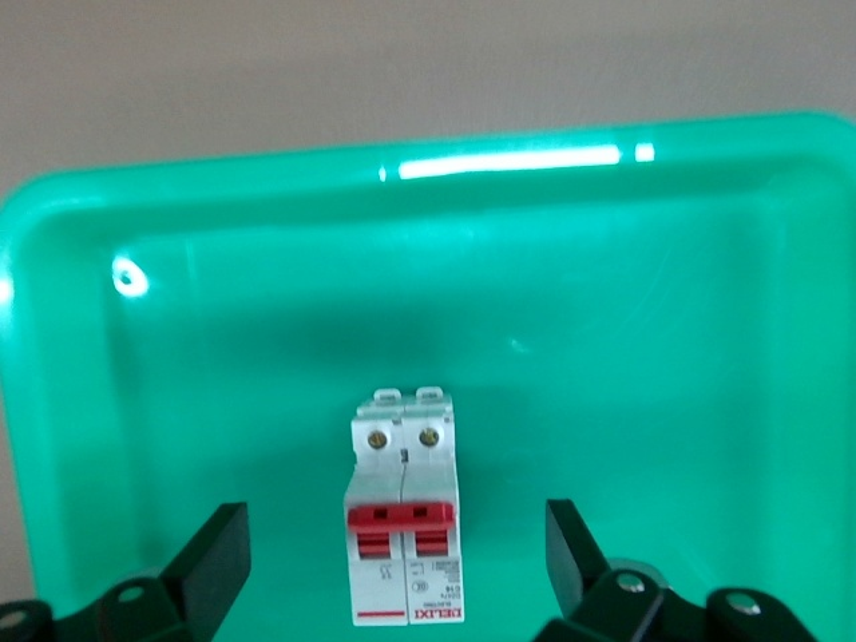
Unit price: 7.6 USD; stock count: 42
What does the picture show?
A white circuit breaker with a red switch lies in a green tray, with two black gripper fingers at the bottom edge of the view.
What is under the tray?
A plain greyish surface
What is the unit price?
The unit price is 7.6 USD.
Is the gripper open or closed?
Open
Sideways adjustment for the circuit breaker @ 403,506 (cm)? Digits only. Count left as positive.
-0.2
